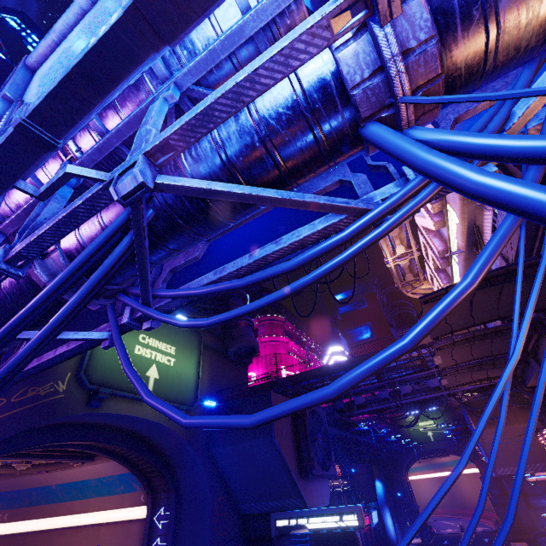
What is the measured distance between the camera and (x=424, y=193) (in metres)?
2.56

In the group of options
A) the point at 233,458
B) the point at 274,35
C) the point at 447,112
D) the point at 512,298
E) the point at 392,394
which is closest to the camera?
the point at 447,112

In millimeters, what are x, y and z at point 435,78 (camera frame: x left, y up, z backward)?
(-1459, 1743, -2451)

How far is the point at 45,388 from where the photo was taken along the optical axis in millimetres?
11656

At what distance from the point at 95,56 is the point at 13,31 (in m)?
102

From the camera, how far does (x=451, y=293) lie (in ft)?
7.41

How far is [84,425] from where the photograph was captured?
47.8 feet

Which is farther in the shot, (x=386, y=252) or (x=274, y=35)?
(x=386, y=252)

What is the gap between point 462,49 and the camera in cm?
234

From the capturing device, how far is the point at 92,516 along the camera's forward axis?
2048 centimetres

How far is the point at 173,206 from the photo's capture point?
3.36m

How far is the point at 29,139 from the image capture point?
2256 mm

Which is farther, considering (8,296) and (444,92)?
(8,296)

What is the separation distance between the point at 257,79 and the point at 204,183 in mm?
1039

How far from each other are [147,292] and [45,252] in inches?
62.4

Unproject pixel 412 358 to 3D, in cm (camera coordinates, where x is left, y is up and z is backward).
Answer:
(-1440, -885, -2819)

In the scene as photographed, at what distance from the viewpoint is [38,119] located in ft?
7.07

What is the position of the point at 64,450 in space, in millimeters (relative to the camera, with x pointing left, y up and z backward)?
(12195, -10400, -15961)

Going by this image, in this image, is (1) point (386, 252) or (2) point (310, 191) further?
(1) point (386, 252)

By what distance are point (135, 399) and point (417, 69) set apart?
1701cm

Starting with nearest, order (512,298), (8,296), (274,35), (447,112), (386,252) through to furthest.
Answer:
1. (447,112)
2. (274,35)
3. (8,296)
4. (512,298)
5. (386,252)

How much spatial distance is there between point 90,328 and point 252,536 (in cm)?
1917

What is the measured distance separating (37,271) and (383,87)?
16.1 feet
